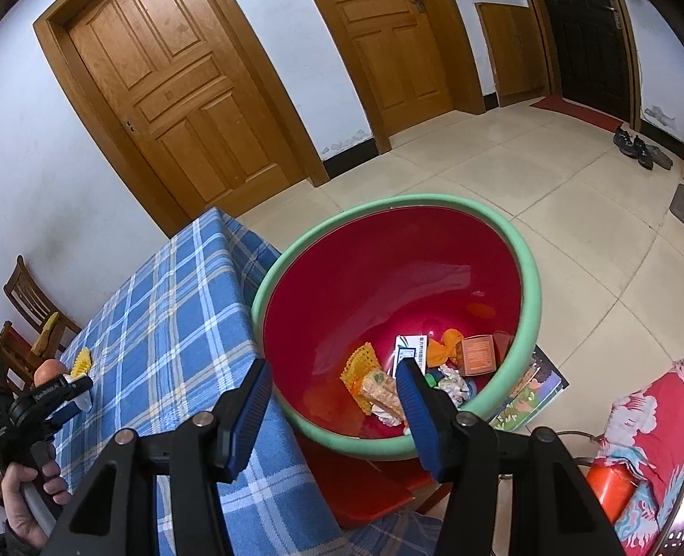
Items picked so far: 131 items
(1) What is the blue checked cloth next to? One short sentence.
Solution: The blue checked cloth is next to a large red basin with a green rim.
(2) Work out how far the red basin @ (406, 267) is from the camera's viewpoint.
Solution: 345 mm
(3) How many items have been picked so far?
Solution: 131 items
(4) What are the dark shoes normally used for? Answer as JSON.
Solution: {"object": "shoes", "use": "wearing on the feet"}
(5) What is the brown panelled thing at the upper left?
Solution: A wooden door
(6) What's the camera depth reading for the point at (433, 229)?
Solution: 284 mm
